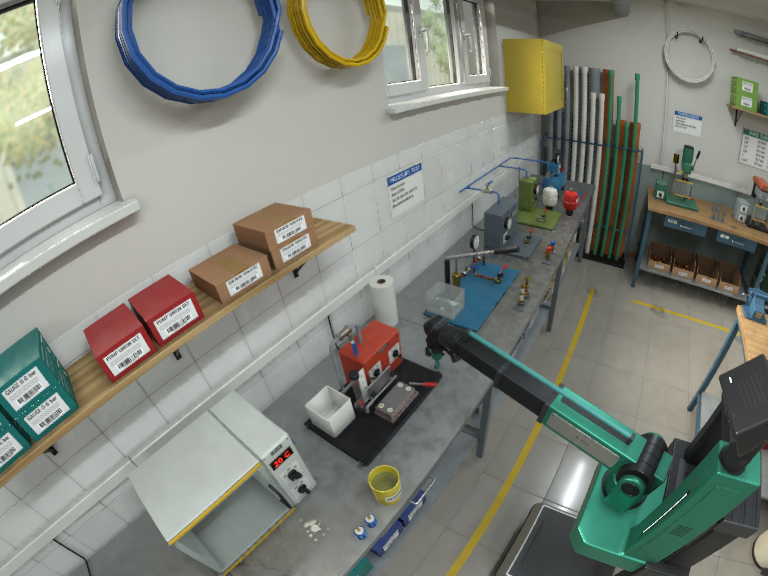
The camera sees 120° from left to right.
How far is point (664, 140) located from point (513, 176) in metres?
1.729

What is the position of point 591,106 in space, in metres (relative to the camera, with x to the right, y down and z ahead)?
(2.001, -1.750, 2.843)

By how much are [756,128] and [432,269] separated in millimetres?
3548

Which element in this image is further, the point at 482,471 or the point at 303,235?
the point at 482,471

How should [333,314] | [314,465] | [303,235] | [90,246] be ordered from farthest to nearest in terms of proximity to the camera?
1. [333,314]
2. [314,465]
3. [303,235]
4. [90,246]

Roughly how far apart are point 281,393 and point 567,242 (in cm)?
196.1

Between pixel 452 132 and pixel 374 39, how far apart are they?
0.932 metres

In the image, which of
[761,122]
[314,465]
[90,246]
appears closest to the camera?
[90,246]

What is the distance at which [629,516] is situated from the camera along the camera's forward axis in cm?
72.1

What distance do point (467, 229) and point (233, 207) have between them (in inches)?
70.49

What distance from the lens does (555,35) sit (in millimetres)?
2820

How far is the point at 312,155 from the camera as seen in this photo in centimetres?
126.8

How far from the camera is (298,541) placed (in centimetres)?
91.4

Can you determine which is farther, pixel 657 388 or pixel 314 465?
pixel 657 388

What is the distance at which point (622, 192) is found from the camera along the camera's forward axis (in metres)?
3.268

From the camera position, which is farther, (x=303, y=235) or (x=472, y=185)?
(x=472, y=185)

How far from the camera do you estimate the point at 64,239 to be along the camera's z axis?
2.073ft

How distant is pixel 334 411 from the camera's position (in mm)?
1317

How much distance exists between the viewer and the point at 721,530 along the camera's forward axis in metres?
0.406

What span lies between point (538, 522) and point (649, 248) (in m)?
3.029

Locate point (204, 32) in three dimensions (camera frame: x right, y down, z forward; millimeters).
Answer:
(-518, -737, 789)

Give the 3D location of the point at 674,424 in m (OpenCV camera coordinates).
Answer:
(1.964, 0.923, 1.811)

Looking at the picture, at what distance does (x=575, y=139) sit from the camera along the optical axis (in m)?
3.125
